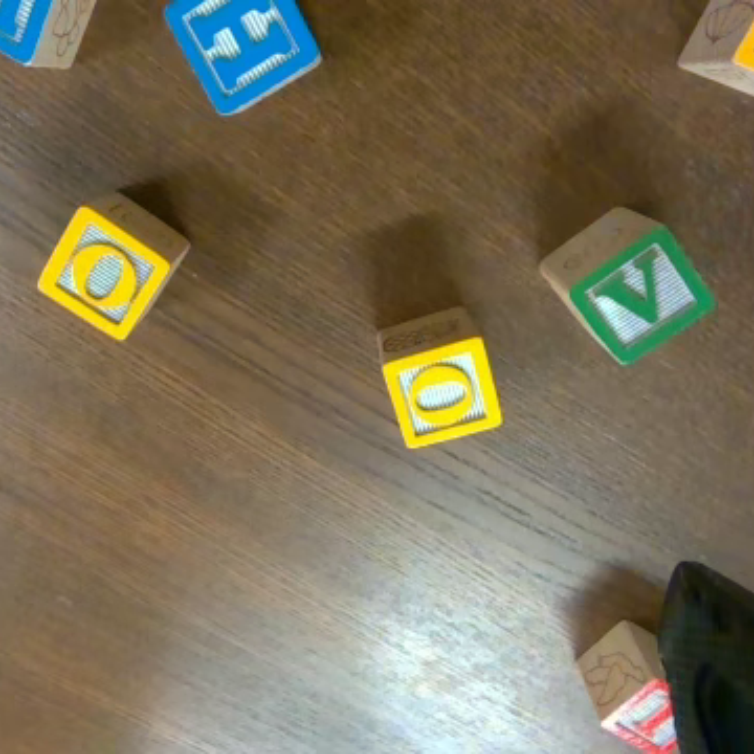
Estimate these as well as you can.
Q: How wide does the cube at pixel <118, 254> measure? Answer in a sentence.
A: A grasp on the cube at pixel <118, 254> requires a jaw opening of about 3.1cm.
